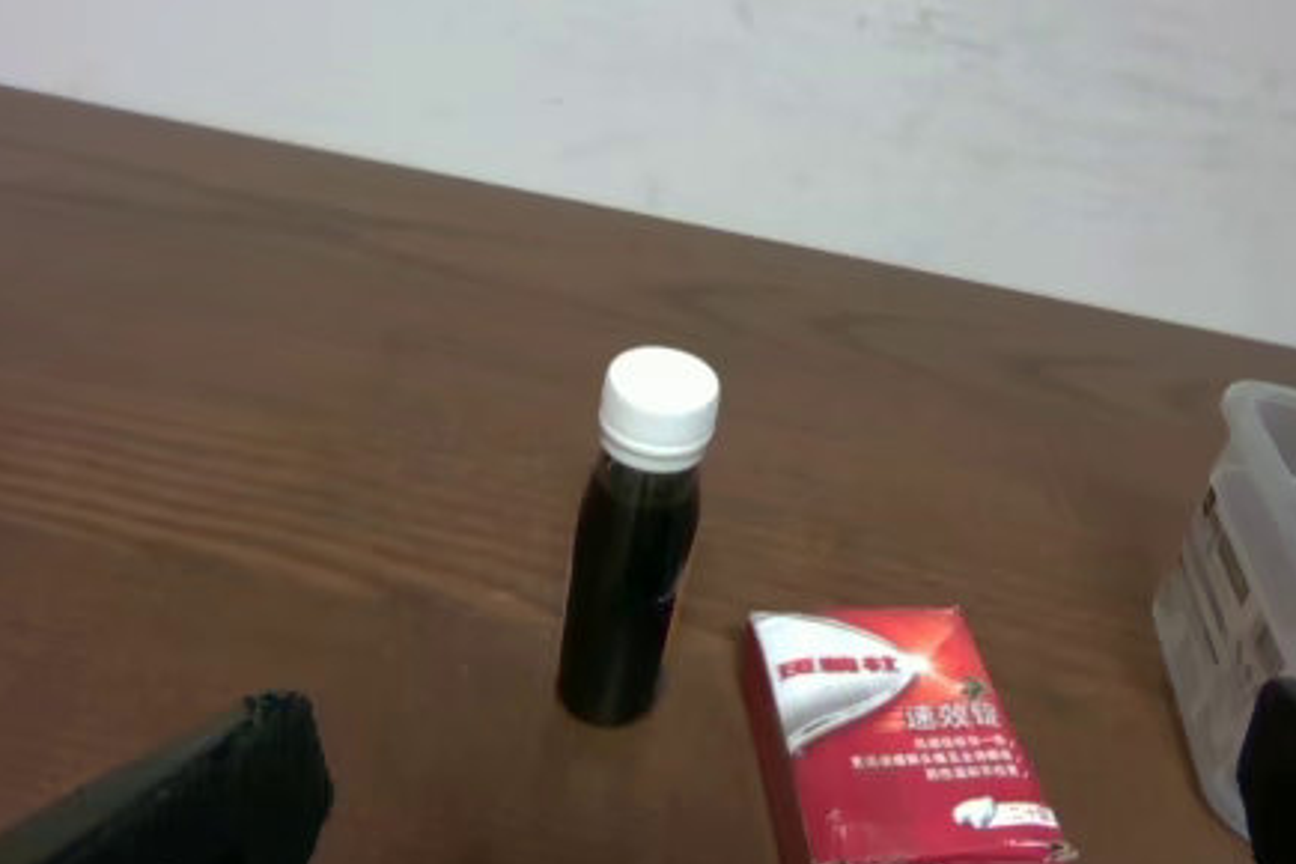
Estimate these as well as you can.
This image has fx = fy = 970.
> Give me the range from the camera to the red carton at (916, 823).
24.4 cm.
> Work out how far the bottle at (639, 522) is from the camera's viewpoint.
25.0 cm.
> Measure the width of the white cap at (665, 388) from the image.
2.8 cm.
